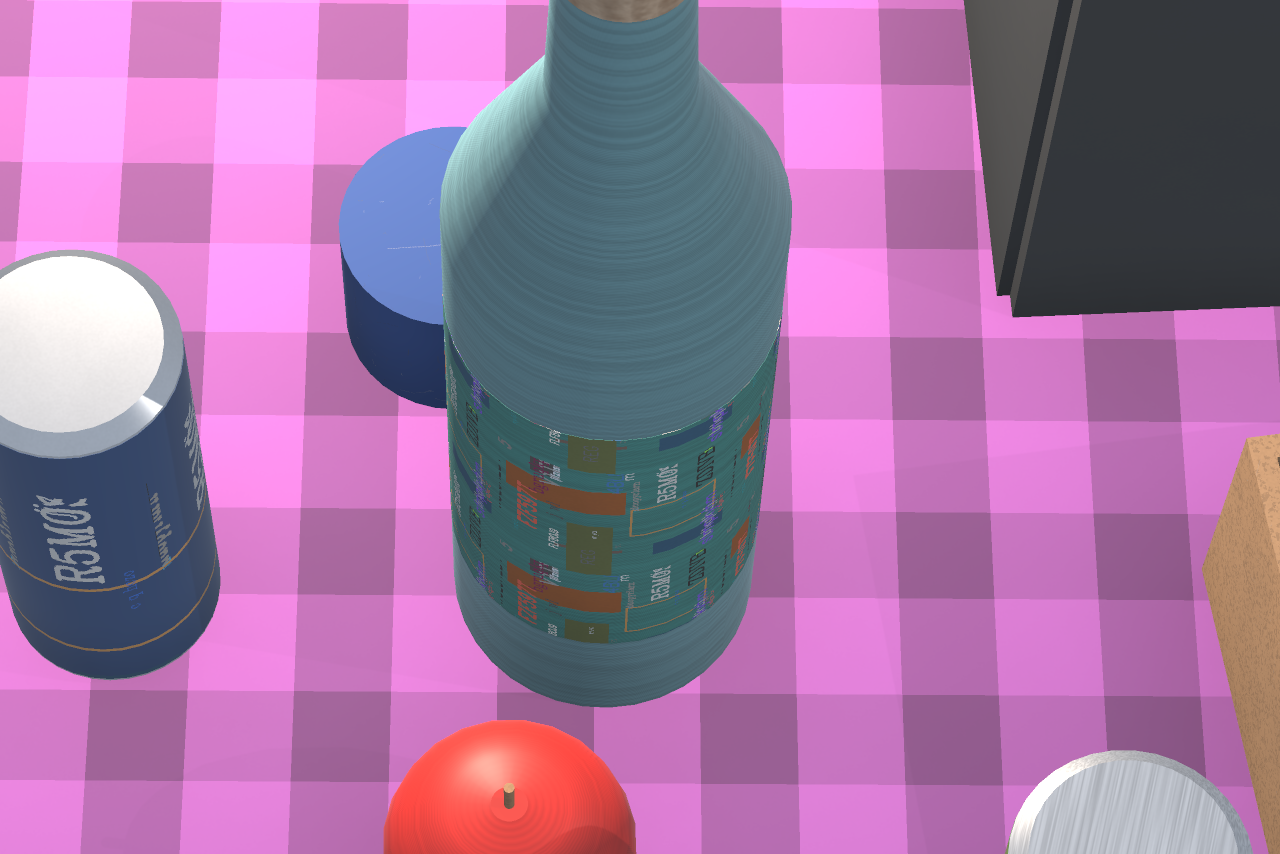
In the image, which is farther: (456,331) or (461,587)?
(461,587)

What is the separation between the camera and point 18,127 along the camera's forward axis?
1.114 meters

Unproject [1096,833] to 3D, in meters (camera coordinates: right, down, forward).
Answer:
(0.098, 0.087, 0.886)

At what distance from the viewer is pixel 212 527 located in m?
1.025

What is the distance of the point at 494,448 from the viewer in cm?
93.5

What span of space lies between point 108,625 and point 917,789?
0.671ft

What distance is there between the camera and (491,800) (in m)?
0.970

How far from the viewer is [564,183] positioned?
0.849 m

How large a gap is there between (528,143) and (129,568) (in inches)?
7.37

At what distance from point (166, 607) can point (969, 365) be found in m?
0.224

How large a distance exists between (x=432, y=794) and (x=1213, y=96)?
9.89 inches

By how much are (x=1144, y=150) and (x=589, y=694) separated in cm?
19.3

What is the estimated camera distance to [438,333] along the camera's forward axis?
1042 mm

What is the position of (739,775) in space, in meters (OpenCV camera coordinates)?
(0.025, 0.087, 1.034)

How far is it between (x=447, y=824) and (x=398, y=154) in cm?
18.6

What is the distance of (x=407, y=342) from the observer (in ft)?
3.446

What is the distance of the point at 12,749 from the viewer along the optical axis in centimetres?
103.3

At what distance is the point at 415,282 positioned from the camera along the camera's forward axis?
1042mm

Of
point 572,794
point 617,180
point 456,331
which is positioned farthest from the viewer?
point 572,794

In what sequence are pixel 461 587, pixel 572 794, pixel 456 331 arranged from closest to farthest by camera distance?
pixel 456 331
pixel 572 794
pixel 461 587

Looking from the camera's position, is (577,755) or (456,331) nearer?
(456,331)

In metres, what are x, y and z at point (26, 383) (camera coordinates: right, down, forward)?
(-0.137, -0.010, 0.929)

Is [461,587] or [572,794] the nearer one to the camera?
[572,794]
